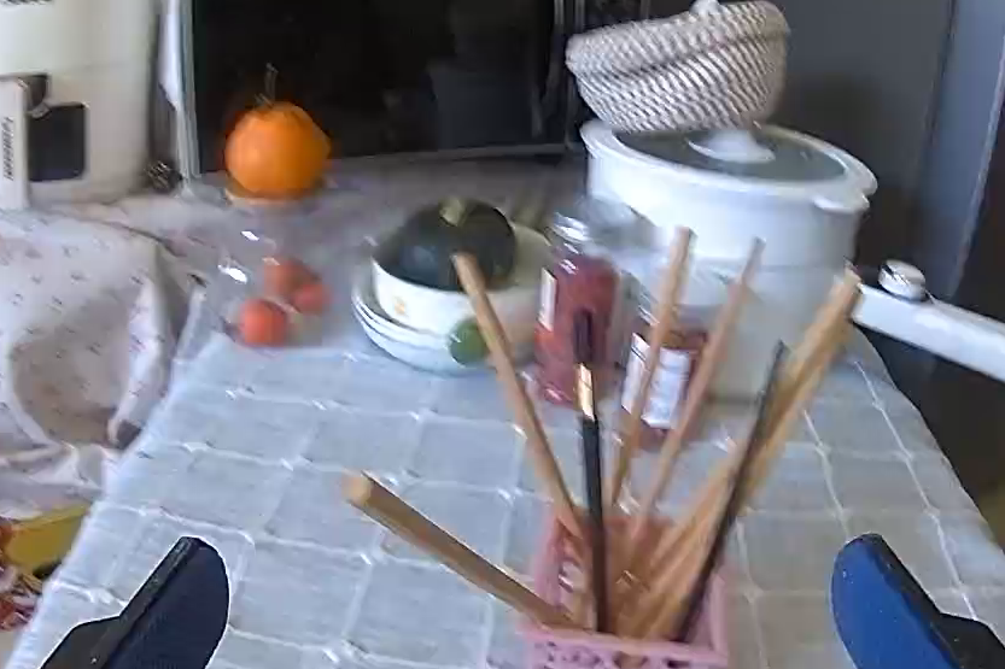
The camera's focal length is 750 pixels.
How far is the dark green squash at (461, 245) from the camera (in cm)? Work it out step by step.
Physical size ~ 10.4 cm
Endpoints: (390, 234), (516, 255)
Size in the image = sqrt((516 - 390)**2 + (255 - 234)**2) = 128 px
Depth = focal length * physical size / size in the image = 750 * 10.4 / 128 = 60.9 cm
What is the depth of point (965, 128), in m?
0.577
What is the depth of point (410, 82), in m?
0.652
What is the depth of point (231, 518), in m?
0.416
